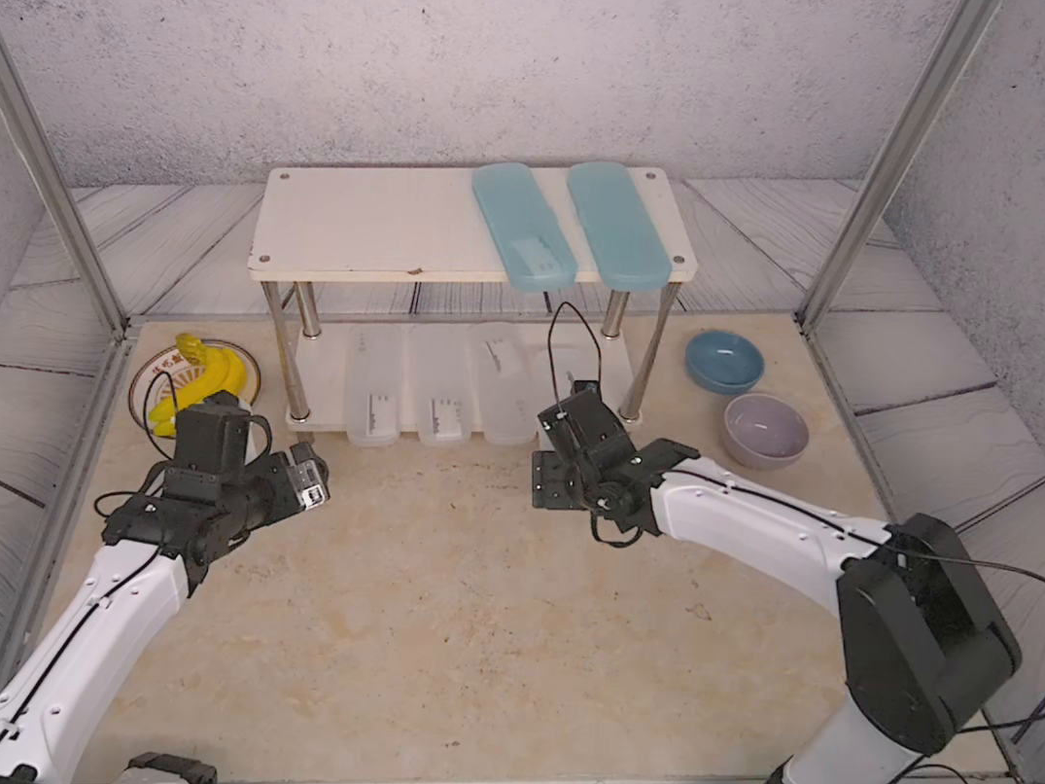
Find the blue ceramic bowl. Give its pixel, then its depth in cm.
(722, 361), 114.8 cm
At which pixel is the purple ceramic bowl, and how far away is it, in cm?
(764, 432), 105.1 cm
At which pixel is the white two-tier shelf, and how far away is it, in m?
(397, 314), 1.272 m
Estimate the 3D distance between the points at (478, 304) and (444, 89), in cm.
39.0
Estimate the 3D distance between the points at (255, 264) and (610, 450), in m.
0.430
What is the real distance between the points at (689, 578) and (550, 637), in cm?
20.1
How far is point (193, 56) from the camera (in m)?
0.941
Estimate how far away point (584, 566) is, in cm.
95.1
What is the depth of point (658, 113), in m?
1.002
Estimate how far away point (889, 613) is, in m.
0.457
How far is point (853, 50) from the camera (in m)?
0.931
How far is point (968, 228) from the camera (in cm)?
91.9
